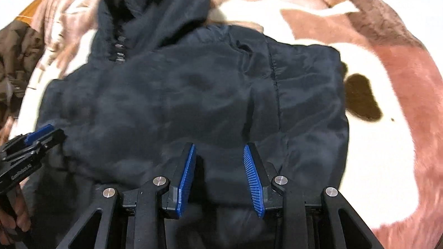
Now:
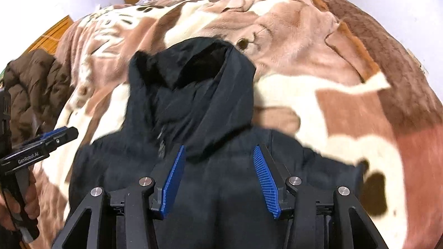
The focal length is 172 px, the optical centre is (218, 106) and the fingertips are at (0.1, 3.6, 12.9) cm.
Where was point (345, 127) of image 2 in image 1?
[314, 34]
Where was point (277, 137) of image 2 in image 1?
[236, 30]
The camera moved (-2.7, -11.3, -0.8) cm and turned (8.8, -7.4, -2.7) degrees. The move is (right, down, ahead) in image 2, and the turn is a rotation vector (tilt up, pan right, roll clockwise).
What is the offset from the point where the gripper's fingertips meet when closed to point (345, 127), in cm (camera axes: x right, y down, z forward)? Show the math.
In image 1: (314, 34)
Lens distortion: too large to triangulate
Depth ≈ 23.9 cm
Right of the camera ≈ 22.2 cm
Down from the camera ≈ 3.7 cm
From the fingertips = (right, down, depth) - fingertips = (22.2, 3.7, 23.9) - (0.1, 3.6, 12.9) = (22.1, 0.1, 11.0) cm
Between the fingers? no
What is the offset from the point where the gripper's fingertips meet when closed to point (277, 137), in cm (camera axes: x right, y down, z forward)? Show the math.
In image 1: (236, 30)
Lens distortion: too large to triangulate
Depth ≈ 22.8 cm
Right of the camera ≈ 8.3 cm
Down from the camera ≈ 4.4 cm
From the fingertips = (right, down, depth) - fingertips = (8.3, 4.4, 22.8) - (0.1, 3.6, 12.9) = (8.2, 0.8, 9.9) cm
Between the fingers? no
